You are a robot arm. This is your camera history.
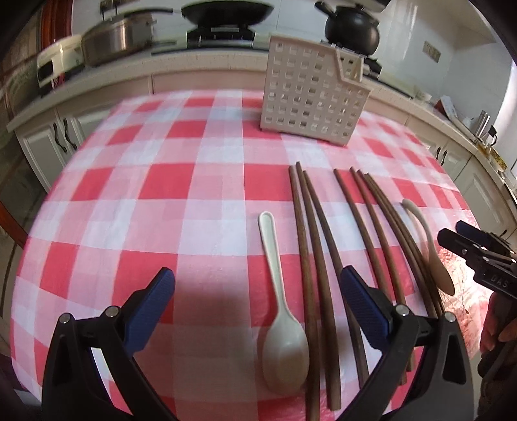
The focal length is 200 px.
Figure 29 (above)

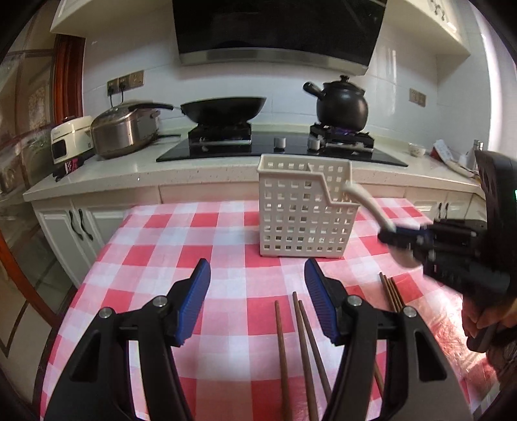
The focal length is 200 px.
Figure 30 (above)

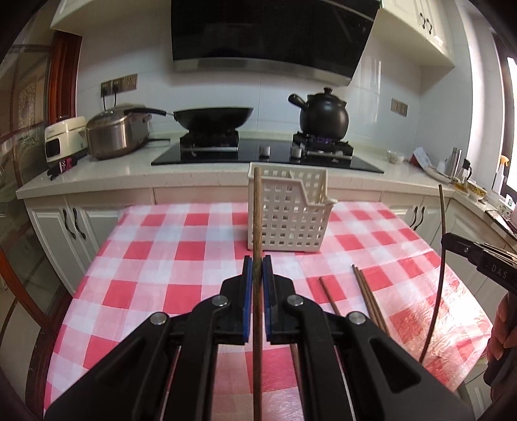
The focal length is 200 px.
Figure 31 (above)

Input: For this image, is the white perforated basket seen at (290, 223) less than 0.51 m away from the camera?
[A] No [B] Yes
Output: [B]
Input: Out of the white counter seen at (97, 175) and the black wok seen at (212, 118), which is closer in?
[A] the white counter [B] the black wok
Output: [A]
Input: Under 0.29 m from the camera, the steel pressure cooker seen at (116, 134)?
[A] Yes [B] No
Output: [B]
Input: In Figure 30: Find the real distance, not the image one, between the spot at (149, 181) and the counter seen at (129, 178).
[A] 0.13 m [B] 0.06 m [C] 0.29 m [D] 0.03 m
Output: [B]
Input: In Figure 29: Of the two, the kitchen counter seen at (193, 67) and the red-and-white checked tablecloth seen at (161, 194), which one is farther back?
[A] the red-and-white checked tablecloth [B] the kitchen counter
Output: [B]
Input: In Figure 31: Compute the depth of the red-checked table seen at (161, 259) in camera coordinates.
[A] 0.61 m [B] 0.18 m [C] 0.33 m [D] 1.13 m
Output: [C]
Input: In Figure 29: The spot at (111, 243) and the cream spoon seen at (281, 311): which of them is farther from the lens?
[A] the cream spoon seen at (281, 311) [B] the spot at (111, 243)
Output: [B]
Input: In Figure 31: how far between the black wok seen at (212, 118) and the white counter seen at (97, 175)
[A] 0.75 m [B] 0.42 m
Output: [B]
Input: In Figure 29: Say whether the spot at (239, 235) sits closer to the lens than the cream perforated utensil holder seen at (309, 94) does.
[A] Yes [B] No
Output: [A]
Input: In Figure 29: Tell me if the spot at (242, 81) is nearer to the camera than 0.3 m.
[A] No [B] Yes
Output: [A]
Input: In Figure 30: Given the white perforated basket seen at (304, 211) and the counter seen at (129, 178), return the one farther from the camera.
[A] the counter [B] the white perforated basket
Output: [A]
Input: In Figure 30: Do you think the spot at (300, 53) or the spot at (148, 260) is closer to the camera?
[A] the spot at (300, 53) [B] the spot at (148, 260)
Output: [B]
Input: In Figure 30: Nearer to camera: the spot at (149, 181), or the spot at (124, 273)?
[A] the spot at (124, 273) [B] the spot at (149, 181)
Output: [A]
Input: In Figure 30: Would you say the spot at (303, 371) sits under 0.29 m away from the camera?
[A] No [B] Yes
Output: [B]
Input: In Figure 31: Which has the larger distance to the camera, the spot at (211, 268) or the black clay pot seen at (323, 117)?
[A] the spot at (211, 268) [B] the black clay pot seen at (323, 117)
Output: [B]
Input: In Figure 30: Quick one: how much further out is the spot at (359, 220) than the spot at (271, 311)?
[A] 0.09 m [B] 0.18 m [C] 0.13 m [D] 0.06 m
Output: [B]
